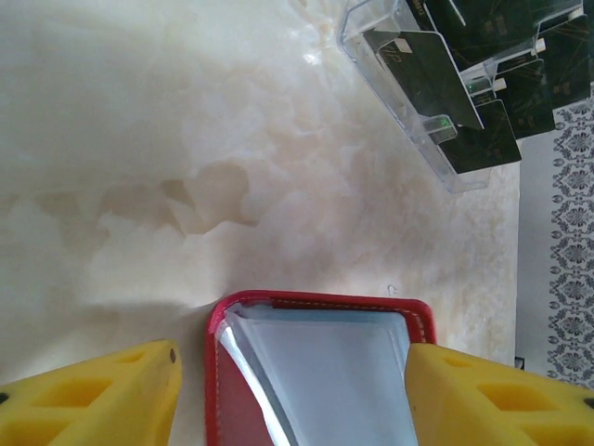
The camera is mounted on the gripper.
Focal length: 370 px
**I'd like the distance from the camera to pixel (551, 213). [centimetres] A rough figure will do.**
60

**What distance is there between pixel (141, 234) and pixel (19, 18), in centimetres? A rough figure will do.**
7

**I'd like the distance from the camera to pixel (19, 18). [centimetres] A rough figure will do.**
9

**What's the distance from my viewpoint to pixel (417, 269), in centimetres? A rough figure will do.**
28

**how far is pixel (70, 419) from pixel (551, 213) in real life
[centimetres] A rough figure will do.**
72

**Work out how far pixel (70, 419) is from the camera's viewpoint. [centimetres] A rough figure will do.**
6

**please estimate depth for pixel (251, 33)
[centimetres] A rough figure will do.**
15

